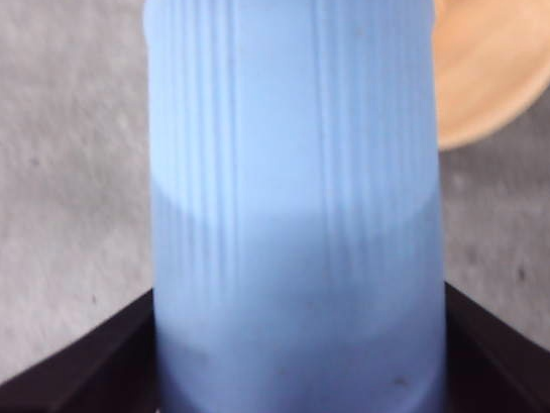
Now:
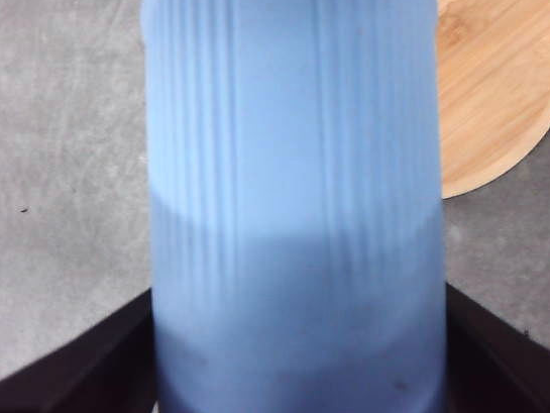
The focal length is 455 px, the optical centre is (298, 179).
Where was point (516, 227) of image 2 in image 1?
[515, 174]
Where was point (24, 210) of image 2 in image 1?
[35, 162]
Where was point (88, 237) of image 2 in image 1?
[99, 188]
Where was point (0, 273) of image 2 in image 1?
[11, 223]
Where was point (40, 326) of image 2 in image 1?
[52, 273]
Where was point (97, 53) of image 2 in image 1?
[107, 6]
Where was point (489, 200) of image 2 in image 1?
[491, 149]
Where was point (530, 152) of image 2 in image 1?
[532, 103]
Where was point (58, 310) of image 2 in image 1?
[69, 258]
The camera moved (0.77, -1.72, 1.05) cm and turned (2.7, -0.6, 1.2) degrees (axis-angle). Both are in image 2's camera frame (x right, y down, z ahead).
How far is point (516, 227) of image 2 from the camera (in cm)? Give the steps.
Same point in image 1: (515, 174)
Lens distortion: small
Without the rotation = (515, 174) rotated by (-2.7, 0.6, -1.2) degrees = (521, 191)
Shift in y = 191 - 227 = -36 px
Pixels from centre = 191 - 179 = 12 px
Depth = (focal length * move down - pixels from centre * move ahead) / shift = (455 * (-1.72) - 12 * 1.05) / (-36) = (-782.6 - 12.6) / (-36) = -795.2 / (-36) = 22.1 cm
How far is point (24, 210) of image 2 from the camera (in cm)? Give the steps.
Same point in image 1: (35, 162)
Lens distortion: small
Without the rotation = (35, 162) rotated by (-2.7, 0.6, -1.2) degrees = (41, 189)
Shift in y = 189 - 210 = -21 px
Pixels from centre = 189 - 179 = 10 px
Depth = (focal length * move down - pixels from centre * move ahead) / shift = (455 * (-1.72) - 10 * 1.05) / (-21) = (-782.6 - 10.5) / (-21) = -793.1 / (-21) = 37.8 cm
